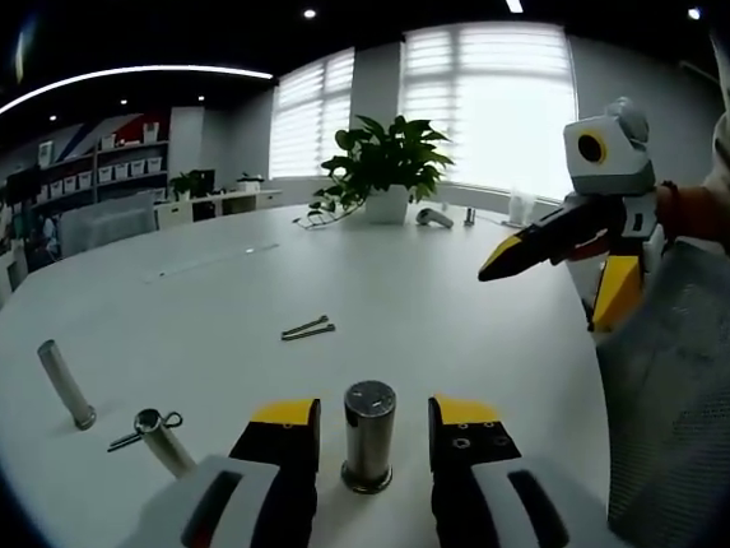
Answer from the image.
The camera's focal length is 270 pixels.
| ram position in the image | not in this picture |
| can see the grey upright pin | Y |
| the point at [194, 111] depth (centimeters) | 375 |
